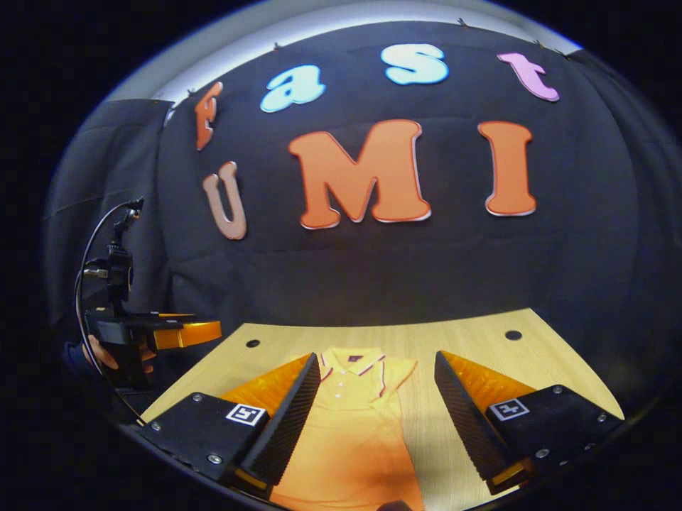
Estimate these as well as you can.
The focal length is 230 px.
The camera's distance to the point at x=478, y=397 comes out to 7.2 cm.
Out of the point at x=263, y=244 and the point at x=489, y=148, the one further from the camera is the point at x=263, y=244.
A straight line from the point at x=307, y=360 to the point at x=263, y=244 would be 64.0 cm long.
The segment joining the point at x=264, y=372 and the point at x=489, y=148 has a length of 91.8 cm.
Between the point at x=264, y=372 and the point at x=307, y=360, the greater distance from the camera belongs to the point at x=264, y=372.
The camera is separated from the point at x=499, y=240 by 52.5 cm.
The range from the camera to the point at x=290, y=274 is 73.3 cm.
